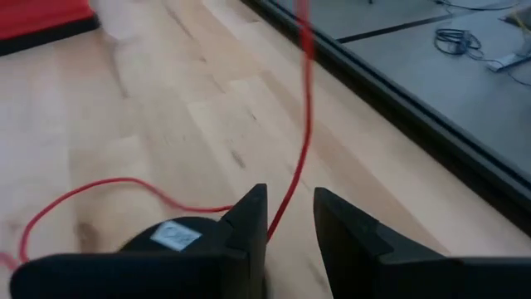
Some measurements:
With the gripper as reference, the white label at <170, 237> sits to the left.
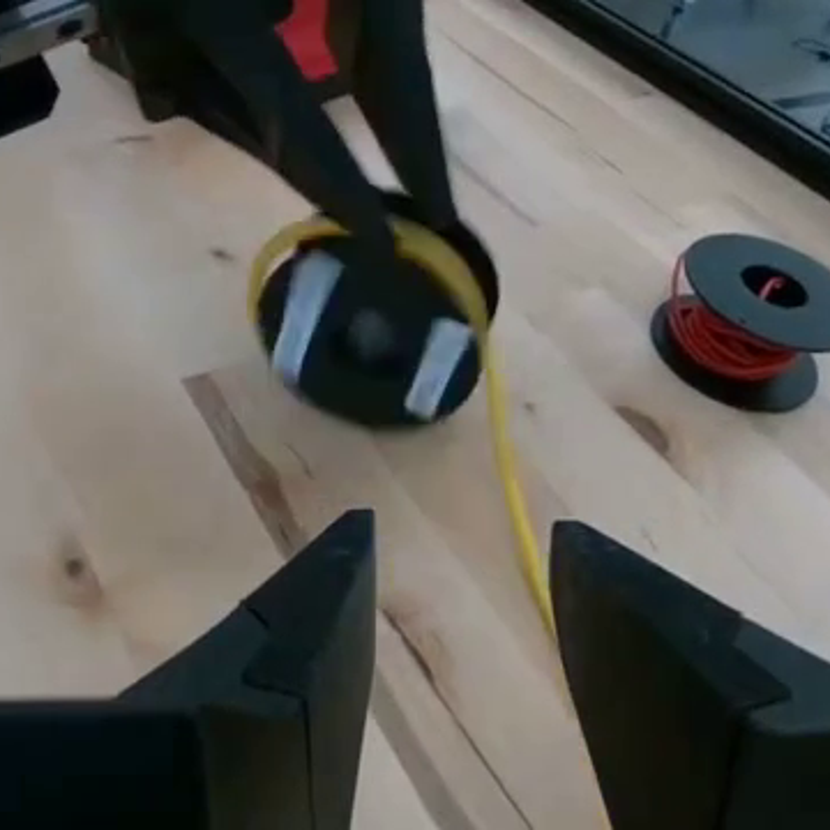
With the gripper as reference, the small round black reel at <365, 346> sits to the left.
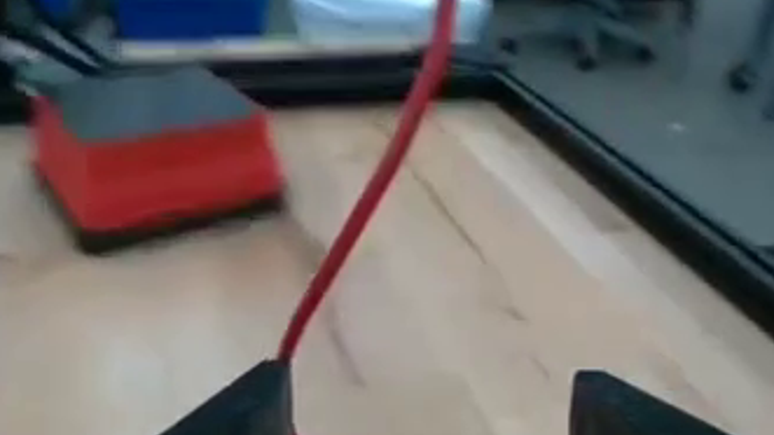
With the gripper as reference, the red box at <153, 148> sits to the left.
